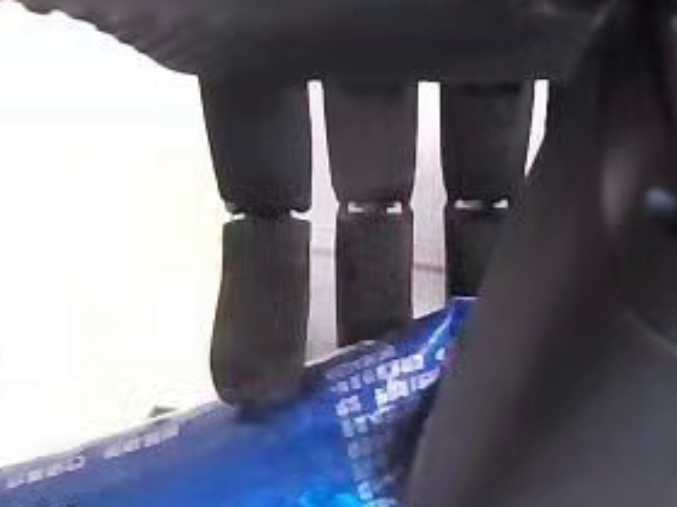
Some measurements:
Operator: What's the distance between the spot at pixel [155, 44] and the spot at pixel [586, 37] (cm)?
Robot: 4.1 cm
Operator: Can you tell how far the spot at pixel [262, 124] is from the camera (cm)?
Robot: 13.2 cm
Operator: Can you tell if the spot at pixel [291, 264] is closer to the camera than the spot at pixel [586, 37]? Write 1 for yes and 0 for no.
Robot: 0
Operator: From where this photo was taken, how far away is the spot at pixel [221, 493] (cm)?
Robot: 11.5 cm
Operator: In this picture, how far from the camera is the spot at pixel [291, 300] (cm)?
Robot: 13.0 cm
